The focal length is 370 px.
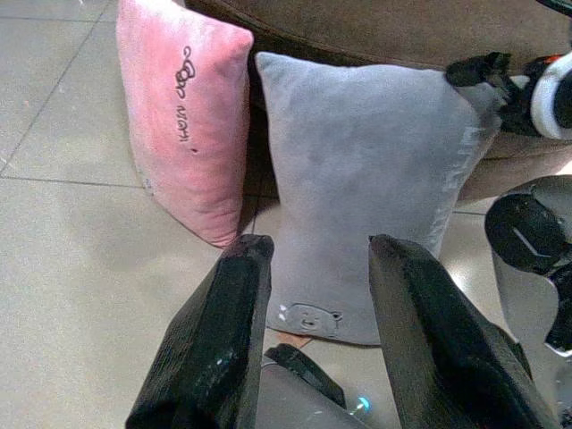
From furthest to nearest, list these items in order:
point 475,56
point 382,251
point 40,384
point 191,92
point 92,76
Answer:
point 92,76 > point 40,384 > point 191,92 > point 475,56 > point 382,251

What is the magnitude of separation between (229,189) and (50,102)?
23.97 inches

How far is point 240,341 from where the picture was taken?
0.061m

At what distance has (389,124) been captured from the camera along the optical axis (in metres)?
0.350

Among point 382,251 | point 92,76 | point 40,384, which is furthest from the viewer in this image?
point 92,76

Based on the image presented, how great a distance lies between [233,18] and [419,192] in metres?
0.303

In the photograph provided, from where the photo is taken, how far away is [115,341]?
0.576m

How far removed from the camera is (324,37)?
39.3 centimetres

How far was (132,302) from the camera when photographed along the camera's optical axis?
60.9 cm

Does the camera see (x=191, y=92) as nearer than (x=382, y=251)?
No

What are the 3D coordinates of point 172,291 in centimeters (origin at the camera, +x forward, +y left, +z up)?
(61.6, 20.0, -13.0)

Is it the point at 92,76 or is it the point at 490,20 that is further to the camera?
the point at 92,76

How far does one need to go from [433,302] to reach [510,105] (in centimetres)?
32.7

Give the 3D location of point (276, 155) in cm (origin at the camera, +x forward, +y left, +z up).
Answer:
(41.5, 1.6, 6.8)

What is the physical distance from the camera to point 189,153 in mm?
497

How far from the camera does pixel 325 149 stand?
36.5cm

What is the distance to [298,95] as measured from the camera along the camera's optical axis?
35.9 centimetres

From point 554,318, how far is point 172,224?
0.590 metres

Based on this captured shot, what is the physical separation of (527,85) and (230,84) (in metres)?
0.295

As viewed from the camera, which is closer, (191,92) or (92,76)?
(191,92)

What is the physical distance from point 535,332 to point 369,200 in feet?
0.842

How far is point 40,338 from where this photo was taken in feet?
1.901

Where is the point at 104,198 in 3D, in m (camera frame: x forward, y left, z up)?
(0.714, 0.369, 0.033)
